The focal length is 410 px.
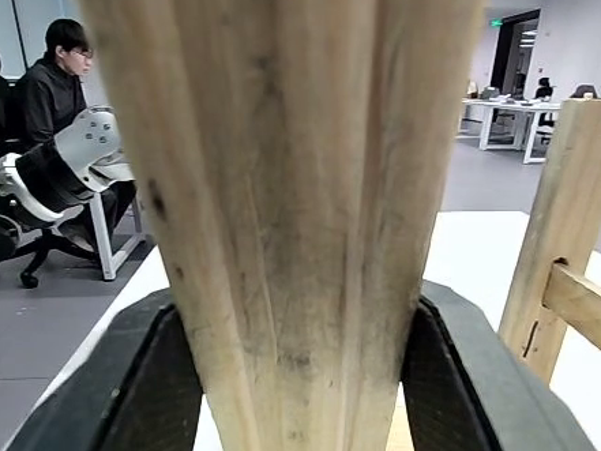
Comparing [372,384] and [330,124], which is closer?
[330,124]

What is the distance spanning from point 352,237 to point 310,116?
1.9 centimetres

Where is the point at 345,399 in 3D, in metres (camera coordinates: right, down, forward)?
(0.009, 0.035, 0.080)

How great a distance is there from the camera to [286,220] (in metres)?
0.062

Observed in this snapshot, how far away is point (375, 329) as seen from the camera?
0.072 m

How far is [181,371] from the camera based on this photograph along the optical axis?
74mm

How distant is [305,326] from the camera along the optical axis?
0.230ft

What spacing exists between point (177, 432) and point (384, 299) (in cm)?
4.4

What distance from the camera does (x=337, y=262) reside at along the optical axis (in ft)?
0.213

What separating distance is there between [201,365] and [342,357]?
0.091 ft

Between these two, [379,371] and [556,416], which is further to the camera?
[379,371]

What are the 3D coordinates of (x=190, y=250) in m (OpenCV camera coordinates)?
(-0.017, 0.004, 0.064)

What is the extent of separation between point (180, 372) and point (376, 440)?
0.049 m

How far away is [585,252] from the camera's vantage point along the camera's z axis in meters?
0.210

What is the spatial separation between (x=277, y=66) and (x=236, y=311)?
39 millimetres

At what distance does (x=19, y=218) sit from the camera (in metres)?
0.394

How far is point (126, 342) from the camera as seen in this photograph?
2.54 inches

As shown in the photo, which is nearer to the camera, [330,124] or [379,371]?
[330,124]

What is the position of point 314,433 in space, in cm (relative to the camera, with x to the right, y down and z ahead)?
(0.3, 4.5, 8.5)

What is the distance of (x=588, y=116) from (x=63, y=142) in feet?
1.333

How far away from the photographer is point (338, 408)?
8.1cm
